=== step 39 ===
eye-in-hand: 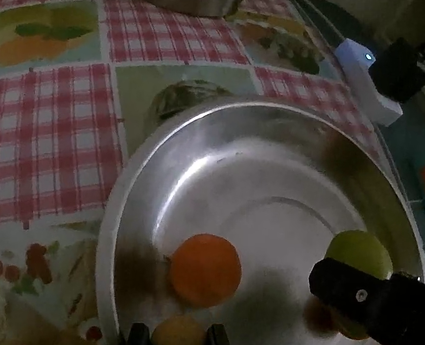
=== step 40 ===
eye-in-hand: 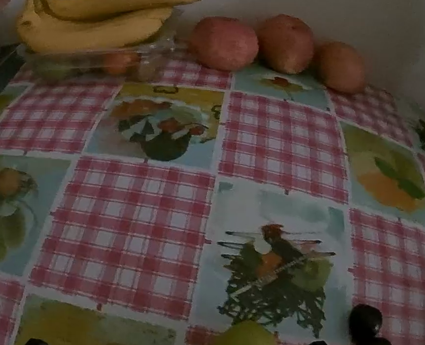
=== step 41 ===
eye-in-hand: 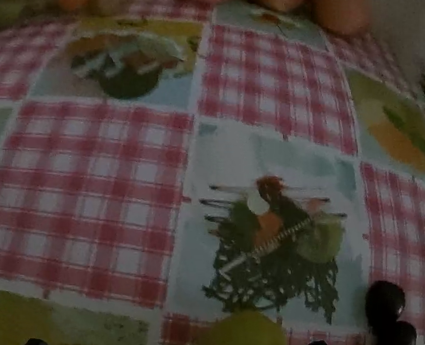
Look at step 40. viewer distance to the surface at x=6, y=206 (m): 0.219
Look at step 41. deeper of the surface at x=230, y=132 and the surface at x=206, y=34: surface at x=206, y=34
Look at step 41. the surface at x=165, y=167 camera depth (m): 0.175
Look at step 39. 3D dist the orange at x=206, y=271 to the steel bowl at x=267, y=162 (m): 0.103
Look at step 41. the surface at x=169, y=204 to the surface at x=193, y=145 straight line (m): 0.043
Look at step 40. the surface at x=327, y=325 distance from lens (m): 0.188
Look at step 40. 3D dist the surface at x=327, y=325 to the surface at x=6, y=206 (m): 0.282
